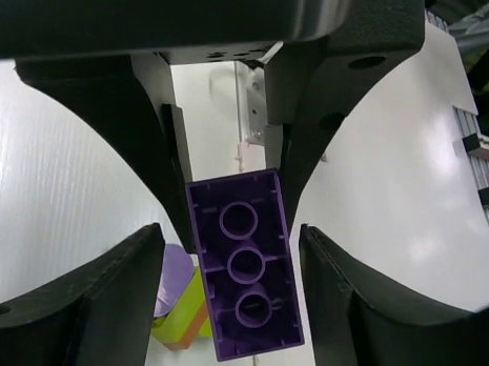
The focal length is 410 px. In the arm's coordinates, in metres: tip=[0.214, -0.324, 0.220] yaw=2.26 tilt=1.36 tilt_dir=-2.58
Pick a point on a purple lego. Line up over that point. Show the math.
Purple lego: pixel (240, 231)
Where the gripper would land: (229, 235)
Error right in the picture ≈ 0.002 m
Error up in the picture ≈ 0.001 m
Picture right, in the arm's axes = (cos(yaw), sin(yaw)) = (cos(2.26), sin(2.26)) = (-0.636, 0.772)
Picture up, in the arm's axes = (-sin(yaw), cos(yaw)) = (-0.772, -0.636)
Move = error right · picture right + error up · picture up = 0.002 · (-0.636, 0.772) + 0.001 · (-0.772, -0.636) = (-0.002, 0.001) m
Target = tip + move = (0.214, -0.324) + (-0.002, 0.001) = (0.212, -0.323) m
Distance to move = √((-0.002)² + 0.001²) = 0.002 m
Lined up already (within 0.02 m)? 0.002 < 0.02, so yes
